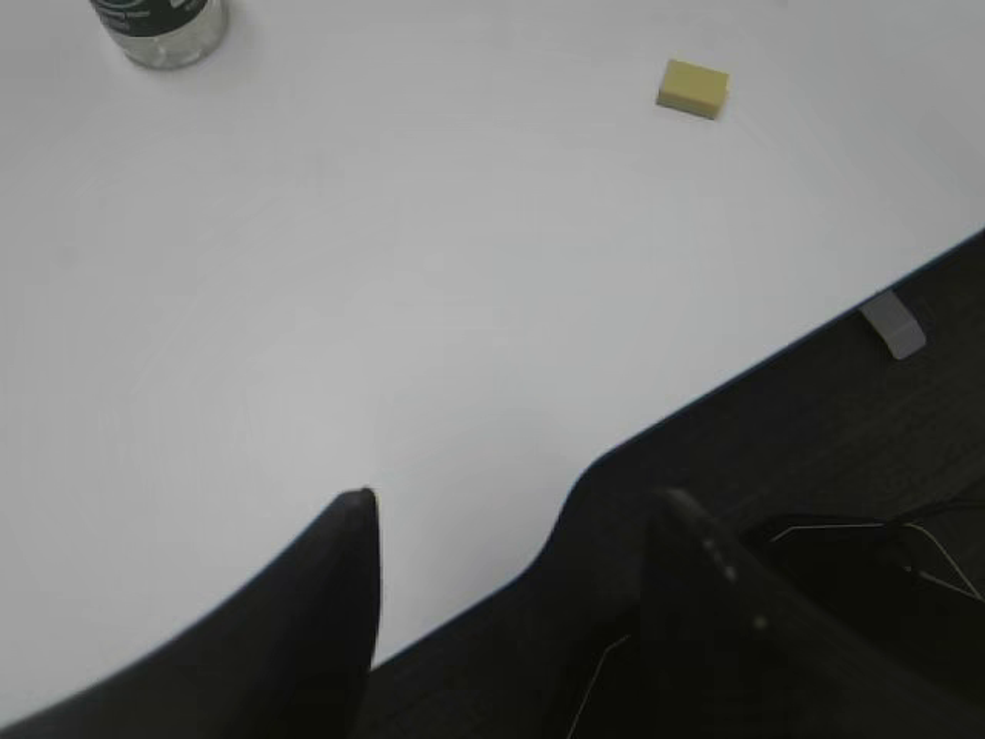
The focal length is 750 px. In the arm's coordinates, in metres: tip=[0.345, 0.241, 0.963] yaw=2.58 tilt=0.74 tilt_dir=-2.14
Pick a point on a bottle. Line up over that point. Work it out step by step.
Bottle: at (165, 34)
Going straight down, the gripper lands at: (494, 600)
Error right in the picture ≈ -0.163 m
Error up in the picture ≈ 0.260 m
Picture right, in the arm's axes = (cos(yaw), sin(yaw)) = (cos(2.58), sin(2.58)) = (-0.846, 0.533)
Picture up, in the arm's axes = (-sin(yaw), cos(yaw)) = (-0.533, -0.846)
Move = error right × picture right + error up × picture up = -0.163 × (-0.846, 0.533) + 0.260 × (-0.533, -0.846) = (-0.001, -0.307) m
New position = tip + move = (0.345, 0.241) + (-0.001, -0.307) = (0.344, -0.066) m
Length of the move = √((-0.001)² + (-0.307)²) = 0.307 m
Lined up before moving (within 0.02 m)? 0.307 ≥ 0.02, so no
